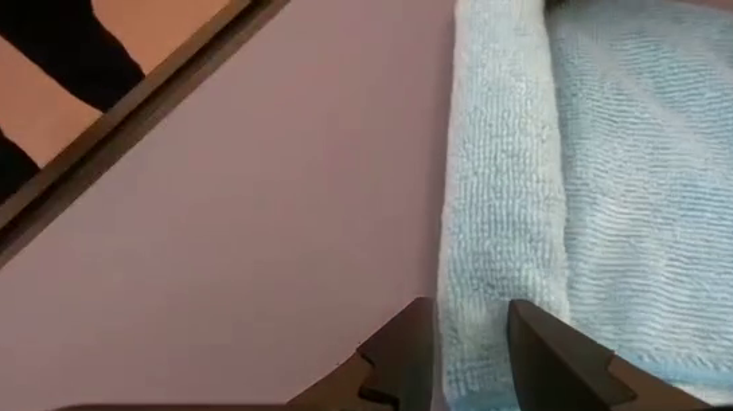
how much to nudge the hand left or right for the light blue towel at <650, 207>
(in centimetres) right 6 cm
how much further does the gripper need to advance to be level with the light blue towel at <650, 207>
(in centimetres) 4 cm
